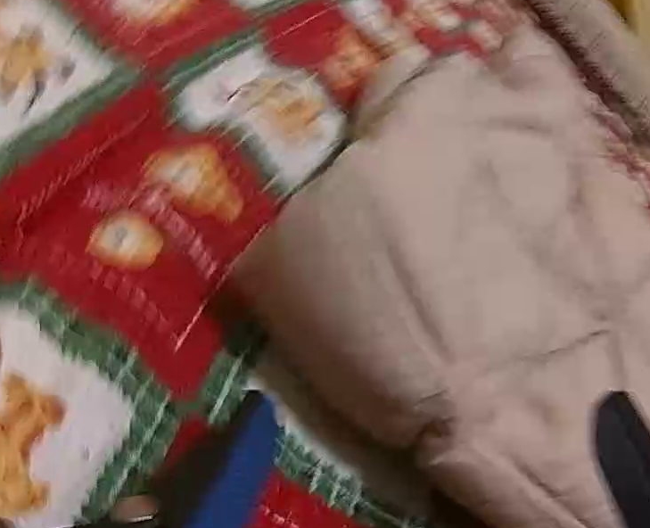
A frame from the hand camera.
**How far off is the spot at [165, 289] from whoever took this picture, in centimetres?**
15.3

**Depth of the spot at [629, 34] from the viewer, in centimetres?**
116.9

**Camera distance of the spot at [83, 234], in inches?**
5.7

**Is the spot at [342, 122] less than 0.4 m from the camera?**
Yes.

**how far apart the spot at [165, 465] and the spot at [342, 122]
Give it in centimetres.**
19.5

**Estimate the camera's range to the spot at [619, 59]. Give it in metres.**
1.145

